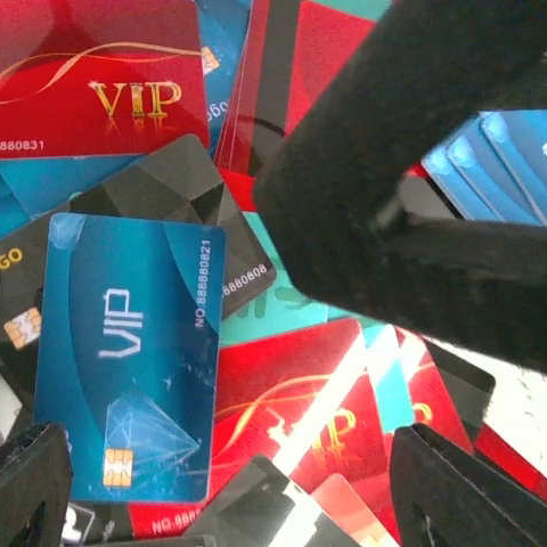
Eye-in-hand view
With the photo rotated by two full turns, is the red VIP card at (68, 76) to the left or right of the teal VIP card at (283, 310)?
Left.
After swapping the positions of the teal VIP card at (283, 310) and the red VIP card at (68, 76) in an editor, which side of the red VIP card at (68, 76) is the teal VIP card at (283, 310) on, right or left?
Left.
